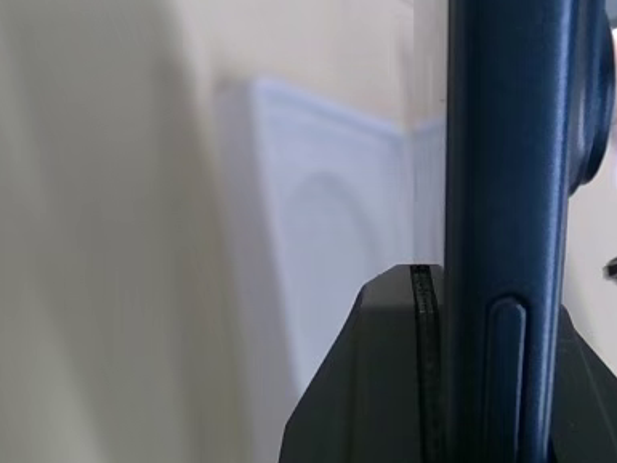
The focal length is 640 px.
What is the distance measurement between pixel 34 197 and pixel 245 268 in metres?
0.061

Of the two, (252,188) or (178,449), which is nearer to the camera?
(178,449)

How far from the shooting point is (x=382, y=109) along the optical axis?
27.6cm

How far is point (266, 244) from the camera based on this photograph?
0.195m

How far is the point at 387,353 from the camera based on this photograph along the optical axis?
2.75 inches

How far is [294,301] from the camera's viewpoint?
19.7 centimetres

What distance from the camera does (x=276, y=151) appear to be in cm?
20.9

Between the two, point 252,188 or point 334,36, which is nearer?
point 252,188

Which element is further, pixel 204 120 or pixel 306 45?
pixel 306 45

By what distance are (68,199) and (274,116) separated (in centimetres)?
8.0

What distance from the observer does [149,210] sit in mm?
172

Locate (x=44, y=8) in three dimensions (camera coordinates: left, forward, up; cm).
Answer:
(6.4, 16.1, 5.4)

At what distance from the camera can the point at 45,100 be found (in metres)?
0.157

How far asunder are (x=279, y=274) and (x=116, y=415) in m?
0.064

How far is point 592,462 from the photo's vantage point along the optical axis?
5.8 centimetres

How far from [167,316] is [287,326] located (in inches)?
1.56

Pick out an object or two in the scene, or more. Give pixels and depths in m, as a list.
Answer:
- phone (507, 84): 0.052 m

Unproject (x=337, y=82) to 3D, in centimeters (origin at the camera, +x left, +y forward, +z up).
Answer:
(-1.2, 25.2, 5.9)
